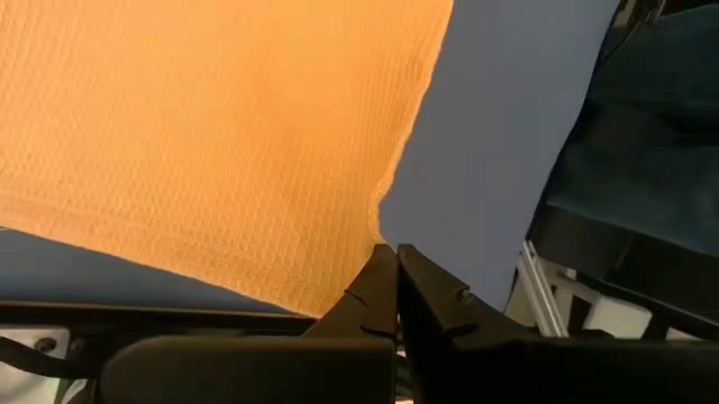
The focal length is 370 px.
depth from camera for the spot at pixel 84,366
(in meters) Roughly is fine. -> About 0.19 m.
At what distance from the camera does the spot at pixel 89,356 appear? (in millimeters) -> The camera is 193 mm from the spot at pixel 89,356.
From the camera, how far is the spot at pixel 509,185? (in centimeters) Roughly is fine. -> Estimated at 40 cm.
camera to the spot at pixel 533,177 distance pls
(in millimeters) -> Estimated at 414 mm.
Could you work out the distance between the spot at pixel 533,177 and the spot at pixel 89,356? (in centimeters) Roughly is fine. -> Close to 42 cm.
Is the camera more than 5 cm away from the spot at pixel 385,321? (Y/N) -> Y.
